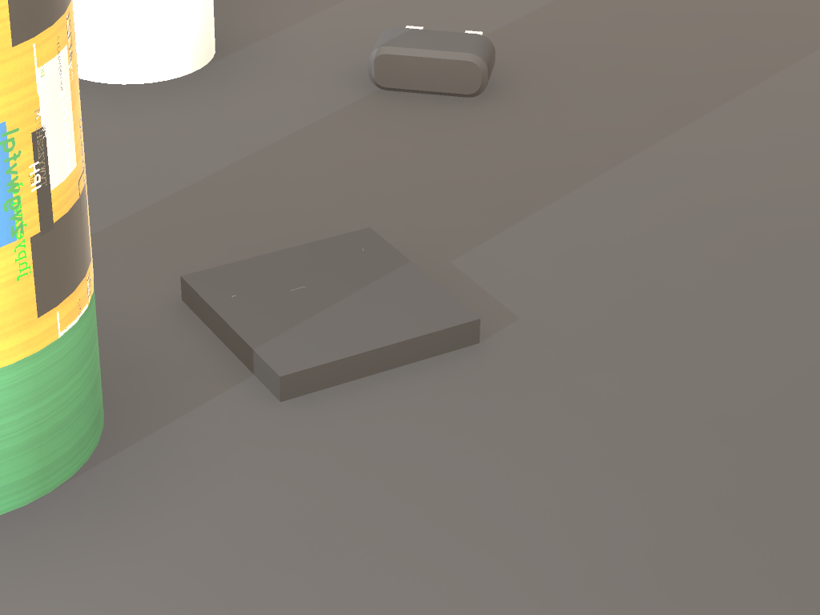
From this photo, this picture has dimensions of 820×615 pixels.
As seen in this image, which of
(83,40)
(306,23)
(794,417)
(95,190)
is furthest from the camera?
(306,23)

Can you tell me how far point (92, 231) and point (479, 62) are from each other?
0.521 feet

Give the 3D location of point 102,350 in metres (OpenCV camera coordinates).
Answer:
(-0.084, 0.012, 0.531)

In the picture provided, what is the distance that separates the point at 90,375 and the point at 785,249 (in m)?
0.22

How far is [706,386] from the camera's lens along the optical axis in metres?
0.52

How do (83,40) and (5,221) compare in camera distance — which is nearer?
(5,221)

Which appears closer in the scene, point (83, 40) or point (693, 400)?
point (693, 400)

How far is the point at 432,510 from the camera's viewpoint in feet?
1.54

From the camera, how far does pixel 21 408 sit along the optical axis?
17.93 inches

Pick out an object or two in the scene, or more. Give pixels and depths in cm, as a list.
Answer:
- charger (432, 62): 67.5 cm

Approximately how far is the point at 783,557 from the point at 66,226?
0.605 feet

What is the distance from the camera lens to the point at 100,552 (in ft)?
1.49

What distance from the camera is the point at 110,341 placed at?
21.05 inches

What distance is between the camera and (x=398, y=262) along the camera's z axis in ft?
1.84

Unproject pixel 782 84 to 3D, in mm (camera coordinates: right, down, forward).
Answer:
(134, -80, 696)

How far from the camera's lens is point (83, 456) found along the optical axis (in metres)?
0.48

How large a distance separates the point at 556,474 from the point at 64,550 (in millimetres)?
122

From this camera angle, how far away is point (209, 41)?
70.3 cm
